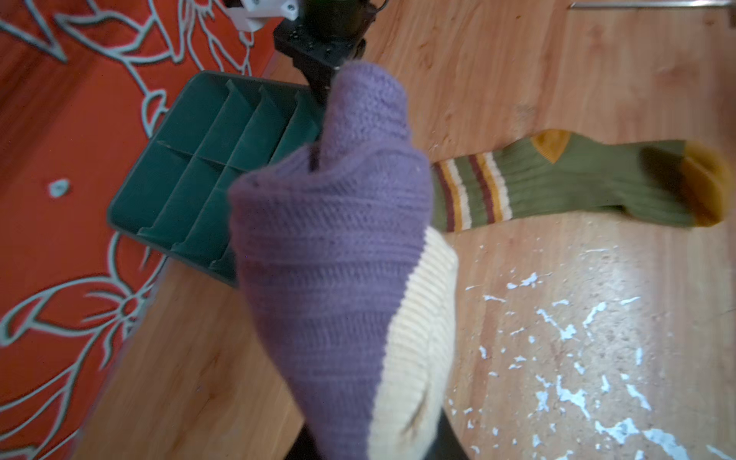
Measured from the camera, the farther of pixel x=134, y=270 and pixel x=497, y=385 is pixel x=134, y=270.
Of the two, pixel x=121, y=149 and pixel x=620, y=232, the farther is pixel x=121, y=149.
The depth of pixel x=616, y=337 is 24.9 centimetres.
The distance between the camera and pixel x=91, y=184 comes out to 31.1 centimetres.
Pixel x=86, y=274 sits 32.4 centimetres from the camera.
